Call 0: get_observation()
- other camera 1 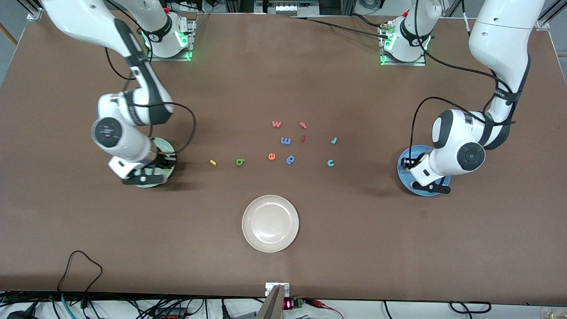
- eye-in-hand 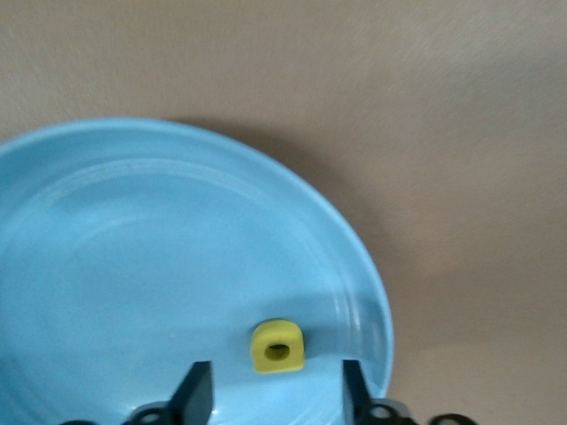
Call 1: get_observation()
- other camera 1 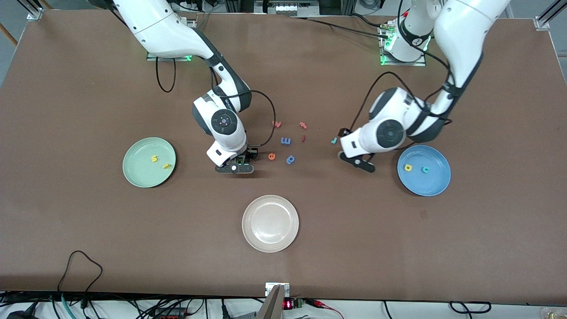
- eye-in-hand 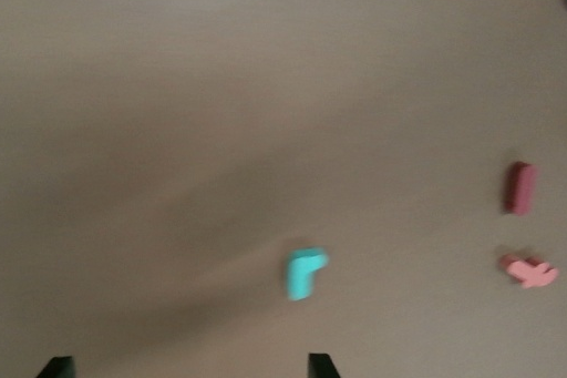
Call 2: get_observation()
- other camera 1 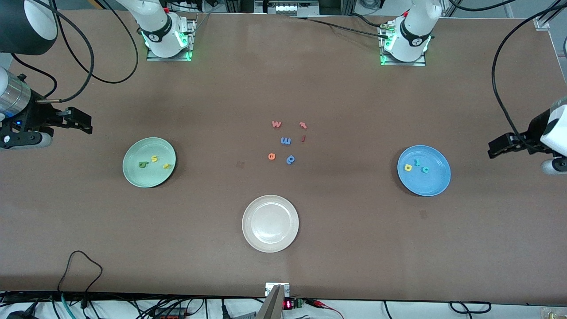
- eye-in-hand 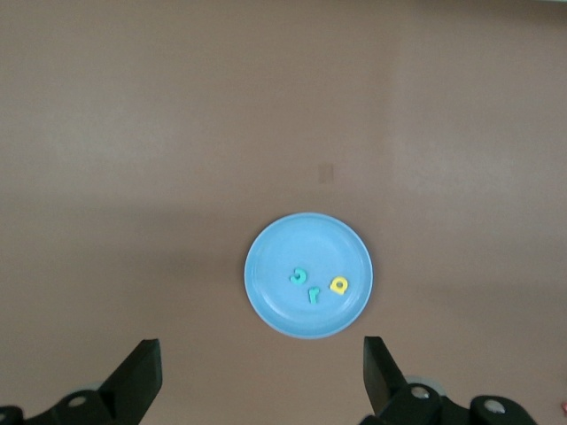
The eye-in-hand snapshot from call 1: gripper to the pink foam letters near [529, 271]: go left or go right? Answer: right
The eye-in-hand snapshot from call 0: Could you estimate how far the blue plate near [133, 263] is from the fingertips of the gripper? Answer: 8.1cm
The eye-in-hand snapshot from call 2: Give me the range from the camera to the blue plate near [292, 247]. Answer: 54.7cm
